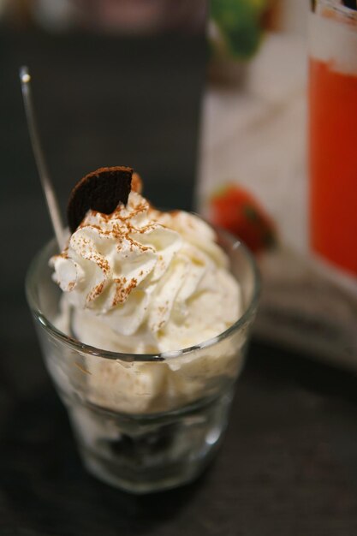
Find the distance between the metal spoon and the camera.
14.2 in
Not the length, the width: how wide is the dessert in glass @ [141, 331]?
3.1 in
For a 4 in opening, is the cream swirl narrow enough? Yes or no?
yes
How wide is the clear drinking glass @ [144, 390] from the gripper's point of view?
2.8 in
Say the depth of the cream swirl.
13.3 in
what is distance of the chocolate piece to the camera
13.3 in
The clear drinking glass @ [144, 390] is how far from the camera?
13.2 in
